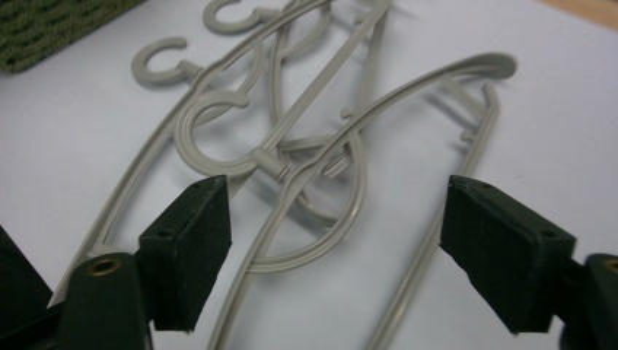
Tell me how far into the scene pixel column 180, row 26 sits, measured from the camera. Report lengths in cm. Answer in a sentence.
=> Relative to the camera, pixel column 180, row 26 sits at a depth of 32.6 cm.
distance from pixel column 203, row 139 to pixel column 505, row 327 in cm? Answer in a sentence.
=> From pixel column 203, row 139 to pixel column 505, row 327 it is 25.1 cm.
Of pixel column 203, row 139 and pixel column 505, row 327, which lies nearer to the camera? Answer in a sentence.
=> Measured from the camera, the closer of pixel column 203, row 139 and pixel column 505, row 327 is pixel column 505, row 327.
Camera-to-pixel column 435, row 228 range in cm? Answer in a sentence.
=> Pixel column 435, row 228 is at a depth of 22.2 cm.
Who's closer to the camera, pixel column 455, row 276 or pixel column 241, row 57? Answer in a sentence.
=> Looking at pixel column 455, row 276 and pixel column 241, row 57, what sits nearer the lens is pixel column 455, row 276.
